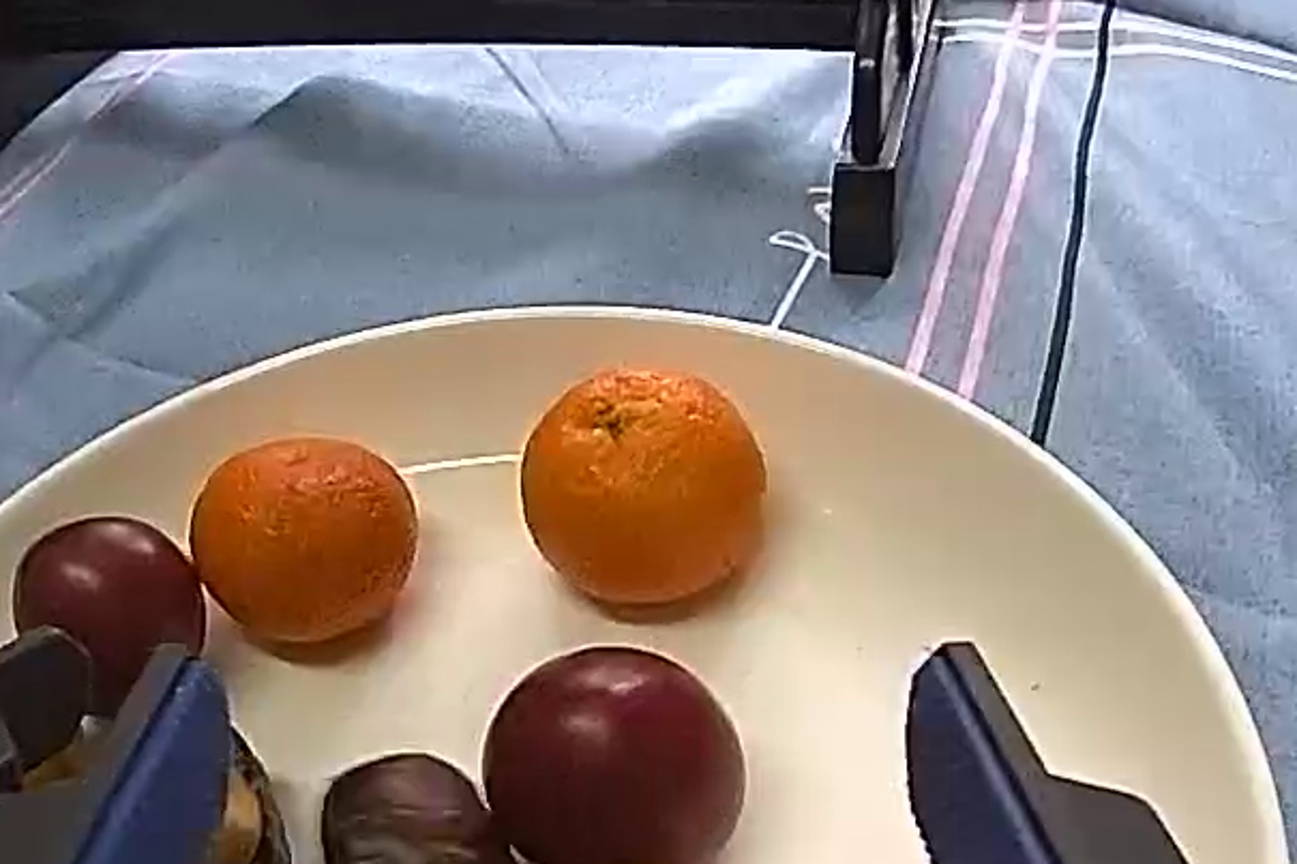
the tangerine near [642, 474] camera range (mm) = 235
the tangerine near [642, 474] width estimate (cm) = 4.5
